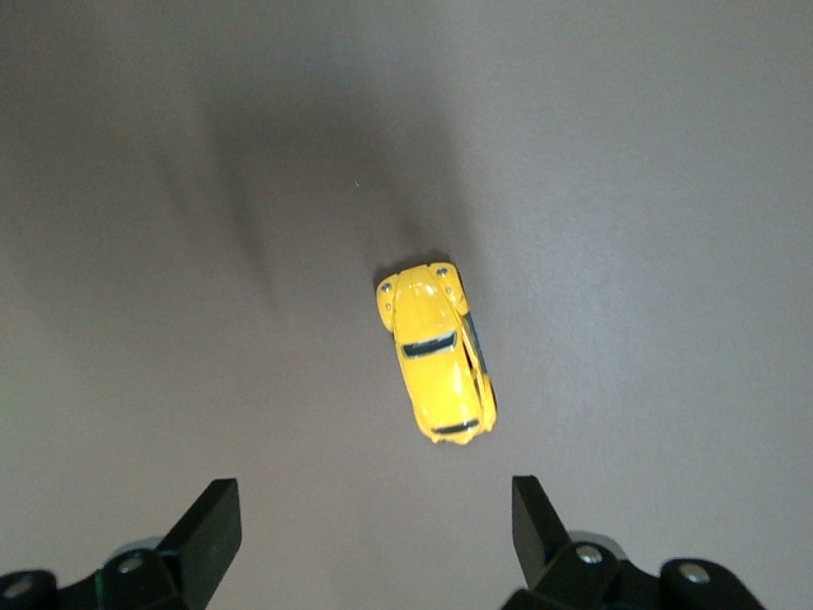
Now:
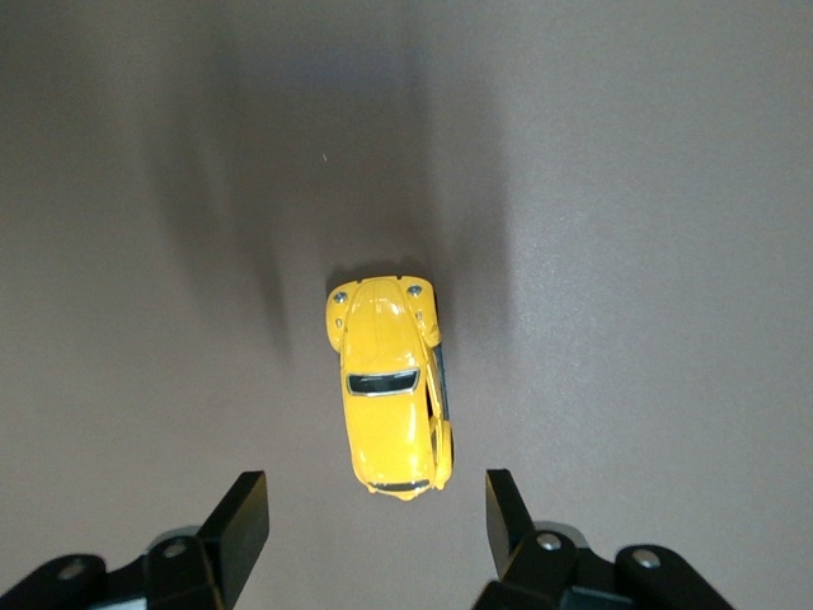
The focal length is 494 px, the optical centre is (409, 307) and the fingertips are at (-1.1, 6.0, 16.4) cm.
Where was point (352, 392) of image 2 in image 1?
[407, 357]
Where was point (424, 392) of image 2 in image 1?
[463, 348]
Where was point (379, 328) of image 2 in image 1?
[420, 306]
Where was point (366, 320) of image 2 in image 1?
[409, 302]
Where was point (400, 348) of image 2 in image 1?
[439, 318]
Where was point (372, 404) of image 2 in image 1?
[424, 364]
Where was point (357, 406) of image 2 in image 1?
[413, 367]
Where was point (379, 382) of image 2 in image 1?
[426, 346]
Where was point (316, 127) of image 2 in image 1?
[348, 162]
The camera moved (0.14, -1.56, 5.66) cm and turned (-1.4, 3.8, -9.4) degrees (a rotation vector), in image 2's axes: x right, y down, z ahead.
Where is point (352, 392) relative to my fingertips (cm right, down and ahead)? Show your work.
Match in image 1: (407, 357)
Lens distortion: small
With the camera's turn undone = (407, 357) rotated by (1.4, -3.8, 9.4) degrees = (367, 341)
Shift in y = 341 - 392 = -51 px
Pixels from centre = 341 - 307 = 34 px
Depth = (focal length * move down - pixels from centre * move ahead) / shift = (494 * (-1.56) - 34 * 5.66) / (-51) = (-770.64 - 192.44) / (-51) = -963.08 / (-51) = 18.9 cm
Right of the camera = (x - centre x) * depth / focal length = (352 - 409) * 18.9 / 494 = -2.2 cm
Down from the camera = (y - centre y) * depth / focal length = (392 - 307) * 18.9 / 494 = 3.3 cm
From the fingertips = (right, down, depth) - fingertips = (-2.2, 3.3, 18.9) - (-1.1, 6.0, 16.4) = (-1.1, -2.7, 2.5) cm
Would closing now pinch that exact spot? no
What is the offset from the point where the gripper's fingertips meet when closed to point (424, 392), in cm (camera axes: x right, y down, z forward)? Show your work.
Match in image 1: (463, 348)
Lens distortion: small
With the camera's turn undone = (463, 348) rotated by (1.4, -3.8, 9.4) degrees = (424, 341)
Shift in y = 341 - 392 = -51 px
Pixels from centre = 341 - 307 = 34 px
Depth = (focal length * move down - pixels from centre * move ahead) / shift = (494 * (-1.56) - 34 * 5.66) / (-51) = (-770.64 - 192.44) / (-51) = -963.08 / (-51) = 18.9 cm
Right of the camera = (x - centre x) * depth / focal length = (424 - 409) * 18.9 / 494 = 0.6 cm
Down from the camera = (y - centre y) * depth / focal length = (392 - 307) * 18.9 / 494 = 3.3 cm
From the fingertips = (right, down, depth) - fingertips = (0.6, 3.3, 18.9) - (-1.1, 6.0, 16.4) = (1.7, -2.7, 2.5) cm
Would closing now pinch that exact spot? no
